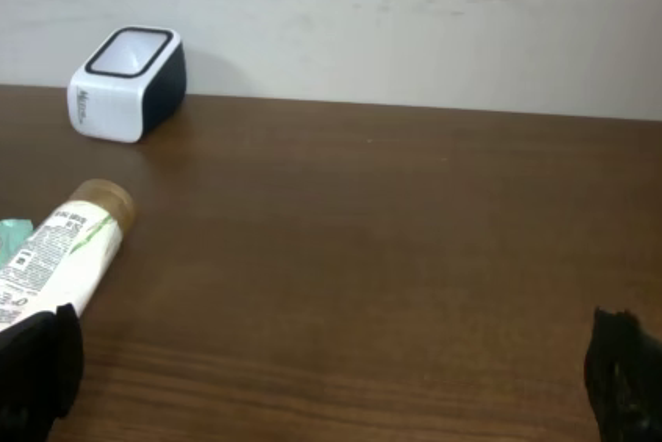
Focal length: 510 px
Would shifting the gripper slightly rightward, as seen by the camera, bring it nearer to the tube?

no

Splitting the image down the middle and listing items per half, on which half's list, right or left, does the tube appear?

left

